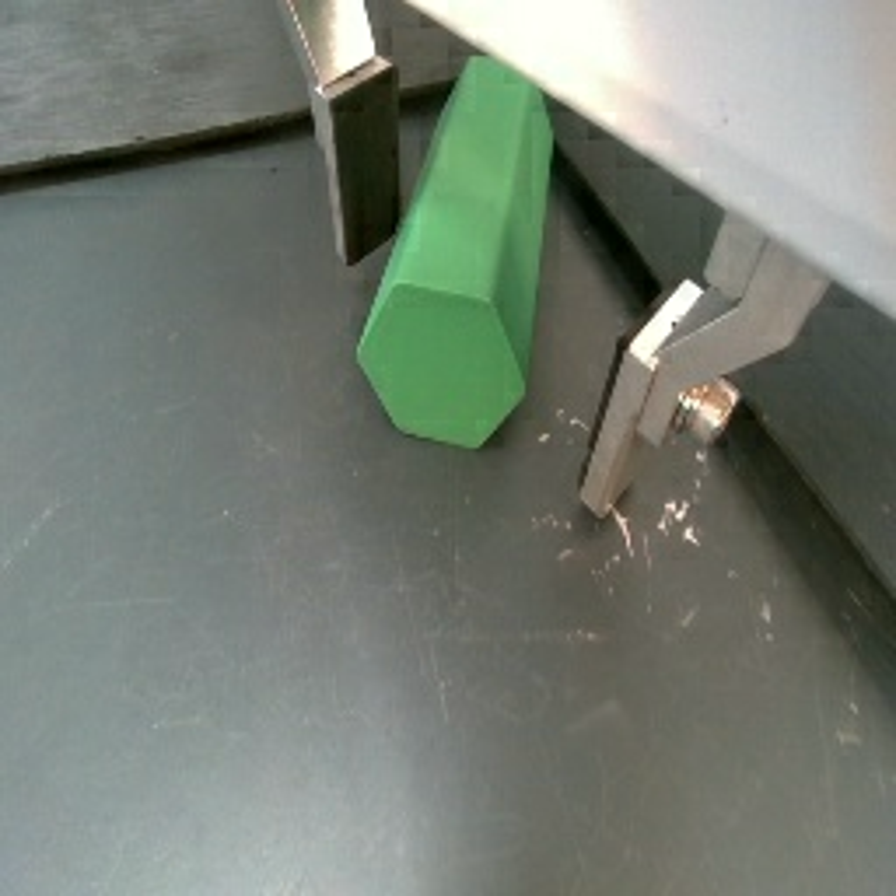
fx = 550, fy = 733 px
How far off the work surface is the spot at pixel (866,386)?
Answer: 2.3 cm.
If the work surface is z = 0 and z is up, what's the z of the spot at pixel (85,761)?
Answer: 0.0 cm.
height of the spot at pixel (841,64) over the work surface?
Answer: 8.5 cm.
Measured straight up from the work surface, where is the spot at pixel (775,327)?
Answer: 5.2 cm.
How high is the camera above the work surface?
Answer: 10.7 cm.
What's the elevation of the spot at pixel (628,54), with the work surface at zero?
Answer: 8.0 cm.
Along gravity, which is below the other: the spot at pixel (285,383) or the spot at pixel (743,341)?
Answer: The spot at pixel (285,383).
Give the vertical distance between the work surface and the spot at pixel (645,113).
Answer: 7.6 cm.
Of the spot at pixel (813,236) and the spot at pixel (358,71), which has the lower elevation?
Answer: The spot at pixel (358,71).
